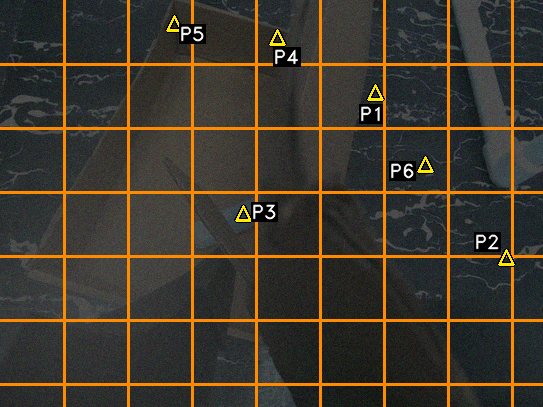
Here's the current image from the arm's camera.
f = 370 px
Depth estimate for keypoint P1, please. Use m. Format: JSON {"result_m": 0.398}
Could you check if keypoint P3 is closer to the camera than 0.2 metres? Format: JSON {"result": false}
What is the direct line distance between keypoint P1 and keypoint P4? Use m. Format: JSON {"result_m": 0.127}
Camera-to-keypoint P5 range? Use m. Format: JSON {"result_m": 0.347}
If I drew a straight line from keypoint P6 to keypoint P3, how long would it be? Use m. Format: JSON {"result_m": 0.198}
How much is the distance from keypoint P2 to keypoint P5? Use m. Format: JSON {"result_m": 0.389}
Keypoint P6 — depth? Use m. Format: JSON {"result_m": 0.373}
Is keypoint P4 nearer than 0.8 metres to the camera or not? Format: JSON {"result": true}
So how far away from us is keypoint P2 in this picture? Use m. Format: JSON {"result_m": 0.347}
